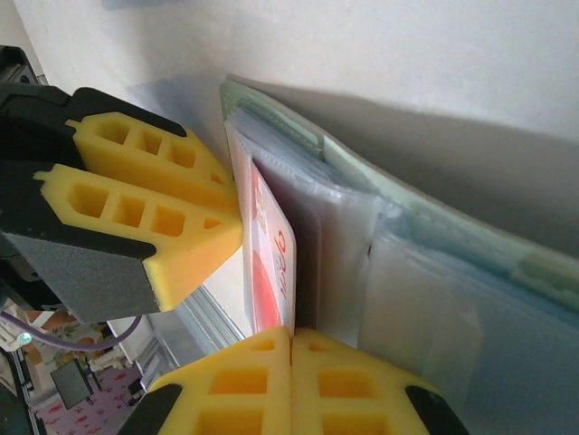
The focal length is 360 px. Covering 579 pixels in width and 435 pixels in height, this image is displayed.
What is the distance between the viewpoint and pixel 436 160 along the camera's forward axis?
6.9 cm

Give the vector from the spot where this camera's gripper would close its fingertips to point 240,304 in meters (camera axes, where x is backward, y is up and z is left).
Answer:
(-0.115, -0.017, 0.029)

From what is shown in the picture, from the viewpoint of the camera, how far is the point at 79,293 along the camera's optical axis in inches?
4.43

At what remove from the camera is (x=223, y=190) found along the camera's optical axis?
0.132 m

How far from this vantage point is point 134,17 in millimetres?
157

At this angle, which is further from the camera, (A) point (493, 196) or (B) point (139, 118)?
(B) point (139, 118)

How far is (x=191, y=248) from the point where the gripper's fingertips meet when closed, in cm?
4.3

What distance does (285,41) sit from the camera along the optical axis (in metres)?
0.089

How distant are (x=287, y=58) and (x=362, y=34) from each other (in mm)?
25

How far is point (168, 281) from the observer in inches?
4.42

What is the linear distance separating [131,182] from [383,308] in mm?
98

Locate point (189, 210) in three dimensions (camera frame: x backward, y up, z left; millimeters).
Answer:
(-118, 2, 33)

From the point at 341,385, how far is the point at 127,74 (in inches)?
7.88

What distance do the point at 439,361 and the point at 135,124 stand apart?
120 millimetres

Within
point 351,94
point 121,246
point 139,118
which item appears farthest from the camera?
point 139,118

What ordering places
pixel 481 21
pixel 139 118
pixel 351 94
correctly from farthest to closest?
pixel 139 118 → pixel 351 94 → pixel 481 21

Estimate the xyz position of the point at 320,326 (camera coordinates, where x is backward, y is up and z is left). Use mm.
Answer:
(-99, -30, -9)

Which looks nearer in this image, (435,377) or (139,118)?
(435,377)

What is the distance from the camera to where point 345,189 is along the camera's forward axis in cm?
7.5

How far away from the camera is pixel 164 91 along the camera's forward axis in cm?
16.5

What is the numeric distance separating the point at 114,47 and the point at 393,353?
0.210 meters

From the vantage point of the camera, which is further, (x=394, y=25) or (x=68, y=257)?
(x=68, y=257)

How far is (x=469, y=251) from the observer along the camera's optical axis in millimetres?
61

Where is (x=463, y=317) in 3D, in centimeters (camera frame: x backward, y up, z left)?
(-6.1, -1.7, -3.1)

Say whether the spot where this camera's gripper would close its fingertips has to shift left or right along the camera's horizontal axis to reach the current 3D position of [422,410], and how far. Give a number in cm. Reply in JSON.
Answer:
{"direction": "right", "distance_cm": 2.1}

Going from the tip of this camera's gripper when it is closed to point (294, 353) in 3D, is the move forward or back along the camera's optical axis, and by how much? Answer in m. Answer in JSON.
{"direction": "back", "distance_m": 0.019}

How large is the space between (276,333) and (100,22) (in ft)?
0.677
